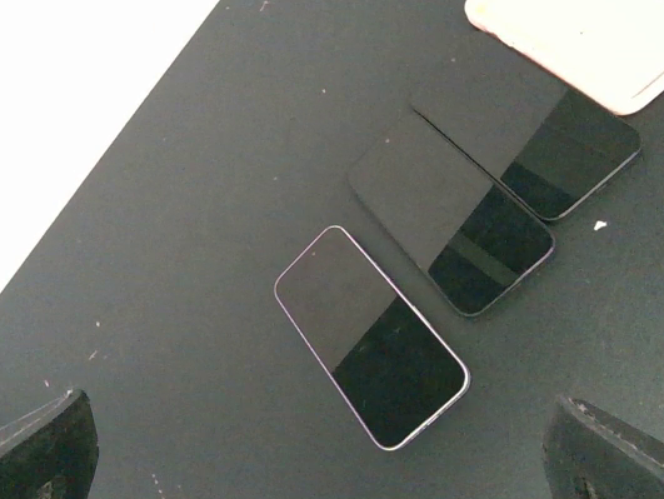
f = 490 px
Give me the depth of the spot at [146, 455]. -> 38.3cm
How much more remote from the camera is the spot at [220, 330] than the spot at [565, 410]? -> 30.0cm
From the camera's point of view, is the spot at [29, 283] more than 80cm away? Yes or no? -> No
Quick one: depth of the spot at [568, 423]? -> 8.7cm
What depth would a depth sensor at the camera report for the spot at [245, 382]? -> 36.0cm
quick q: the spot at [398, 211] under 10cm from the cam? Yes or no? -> No
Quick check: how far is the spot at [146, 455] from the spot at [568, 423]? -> 37.7cm
